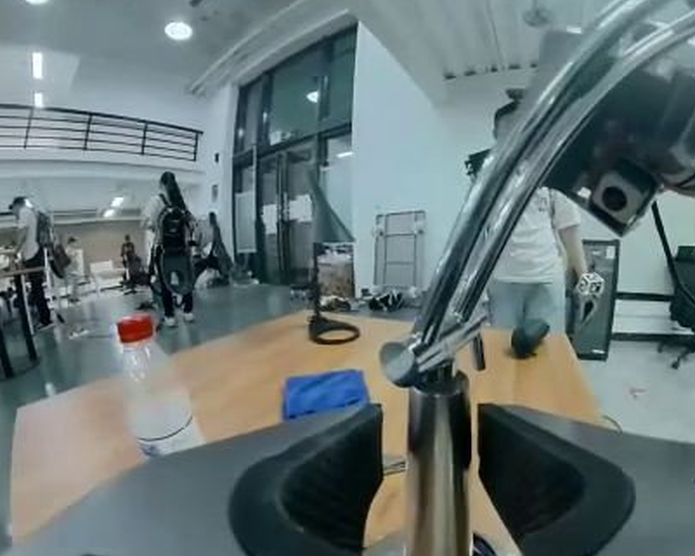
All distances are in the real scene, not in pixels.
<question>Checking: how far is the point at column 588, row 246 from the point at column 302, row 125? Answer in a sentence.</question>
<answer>My estimate is 4.57m.</answer>
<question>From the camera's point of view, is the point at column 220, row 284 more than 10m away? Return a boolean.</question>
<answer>false</answer>
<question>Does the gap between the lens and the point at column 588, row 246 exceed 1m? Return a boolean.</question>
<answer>true</answer>
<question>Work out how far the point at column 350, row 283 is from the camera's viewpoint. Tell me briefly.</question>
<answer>About 3.57m.</answer>
